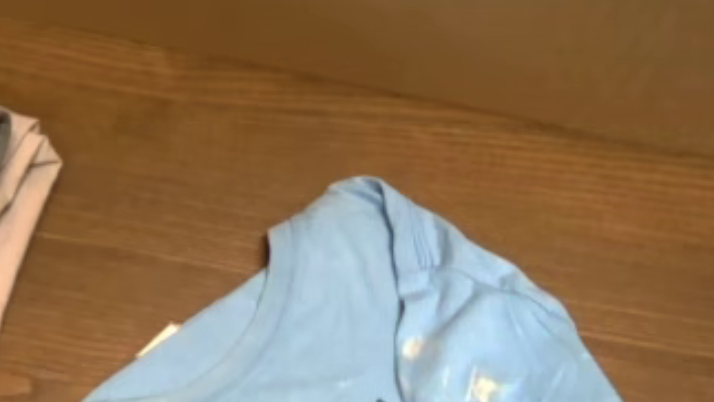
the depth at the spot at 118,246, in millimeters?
430

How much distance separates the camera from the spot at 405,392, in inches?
16.7

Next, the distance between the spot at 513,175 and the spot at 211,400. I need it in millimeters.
266

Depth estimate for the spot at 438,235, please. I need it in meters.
0.483

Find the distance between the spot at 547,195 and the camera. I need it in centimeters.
52.4

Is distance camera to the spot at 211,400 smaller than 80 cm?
yes

